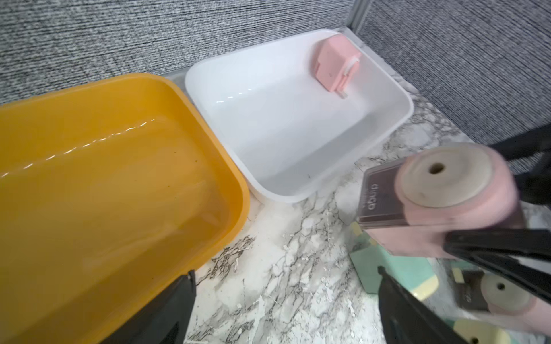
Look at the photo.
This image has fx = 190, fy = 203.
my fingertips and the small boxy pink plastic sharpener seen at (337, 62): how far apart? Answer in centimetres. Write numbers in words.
thirty-eight centimetres
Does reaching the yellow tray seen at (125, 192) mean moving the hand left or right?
left
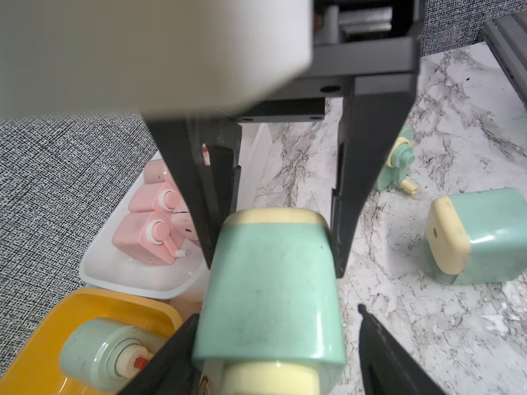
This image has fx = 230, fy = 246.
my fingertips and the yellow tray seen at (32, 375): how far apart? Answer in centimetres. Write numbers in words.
forty centimetres
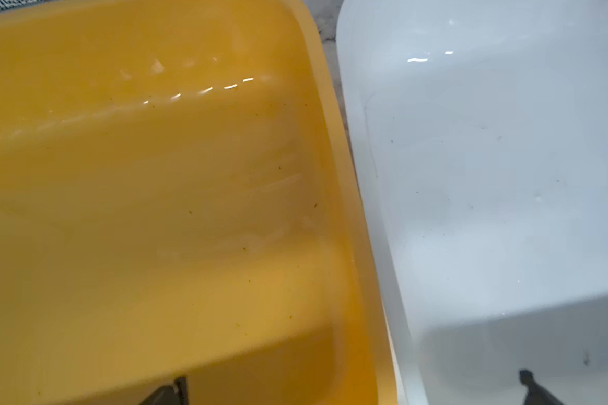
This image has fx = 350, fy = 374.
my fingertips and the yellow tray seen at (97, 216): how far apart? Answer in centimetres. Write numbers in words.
twenty centimetres
